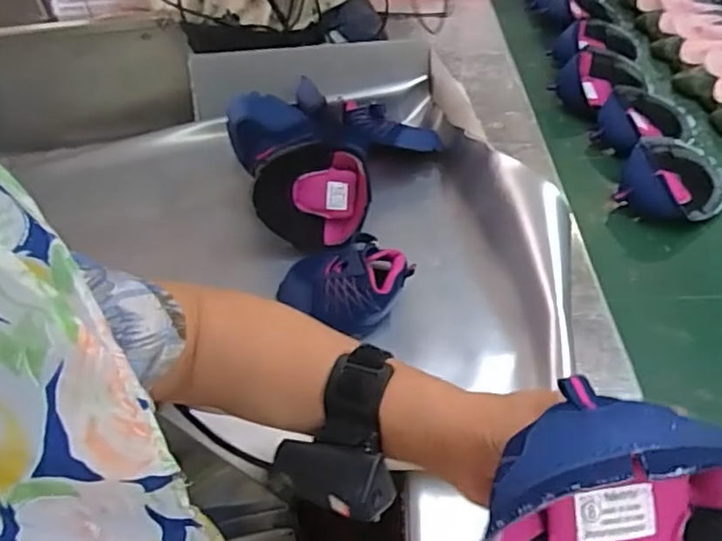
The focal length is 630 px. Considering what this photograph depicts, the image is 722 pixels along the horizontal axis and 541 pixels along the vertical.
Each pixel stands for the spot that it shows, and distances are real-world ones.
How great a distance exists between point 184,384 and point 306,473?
0.109 meters

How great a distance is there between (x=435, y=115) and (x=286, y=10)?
0.935ft

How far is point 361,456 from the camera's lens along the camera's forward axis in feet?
1.175

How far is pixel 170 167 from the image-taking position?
0.938 m

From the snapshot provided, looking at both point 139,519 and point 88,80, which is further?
point 88,80

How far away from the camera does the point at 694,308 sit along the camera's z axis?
0.742 metres

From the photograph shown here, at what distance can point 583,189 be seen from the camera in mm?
932

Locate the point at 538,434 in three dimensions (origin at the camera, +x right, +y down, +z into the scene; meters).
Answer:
(0.082, 0.076, 0.289)

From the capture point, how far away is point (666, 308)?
749 millimetres

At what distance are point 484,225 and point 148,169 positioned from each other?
0.498 metres

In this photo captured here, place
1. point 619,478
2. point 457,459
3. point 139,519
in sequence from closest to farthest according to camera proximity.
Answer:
point 619,478, point 139,519, point 457,459

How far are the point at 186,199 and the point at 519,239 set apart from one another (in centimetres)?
44.8

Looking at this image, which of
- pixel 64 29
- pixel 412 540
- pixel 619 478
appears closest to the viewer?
pixel 619 478

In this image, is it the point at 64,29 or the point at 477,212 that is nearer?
the point at 477,212

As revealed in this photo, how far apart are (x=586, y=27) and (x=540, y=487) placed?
123.7 cm

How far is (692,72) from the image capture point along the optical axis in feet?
3.722

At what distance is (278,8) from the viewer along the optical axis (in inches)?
39.25

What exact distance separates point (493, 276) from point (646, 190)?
0.298 meters

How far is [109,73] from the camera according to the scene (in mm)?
1015

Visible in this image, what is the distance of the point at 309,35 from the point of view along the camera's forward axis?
1.037 meters

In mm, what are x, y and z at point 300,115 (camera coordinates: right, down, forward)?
(-78, -199, 822)

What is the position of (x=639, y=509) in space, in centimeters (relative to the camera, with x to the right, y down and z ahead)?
(12.2, 10.5, 27.3)

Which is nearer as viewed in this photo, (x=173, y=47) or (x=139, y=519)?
(x=139, y=519)
